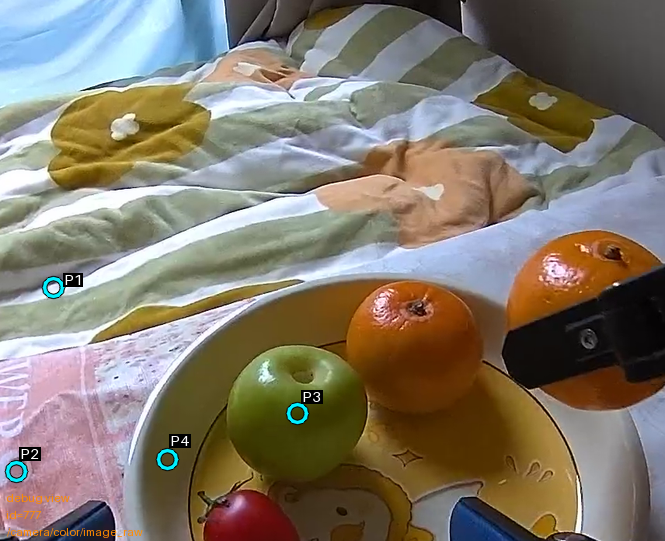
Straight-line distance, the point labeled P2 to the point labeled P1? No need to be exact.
46 centimetres
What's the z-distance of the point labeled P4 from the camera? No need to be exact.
21 centimetres
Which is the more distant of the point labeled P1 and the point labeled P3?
the point labeled P1
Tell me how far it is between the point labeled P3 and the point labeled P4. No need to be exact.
6 centimetres
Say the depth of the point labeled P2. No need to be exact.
22 centimetres
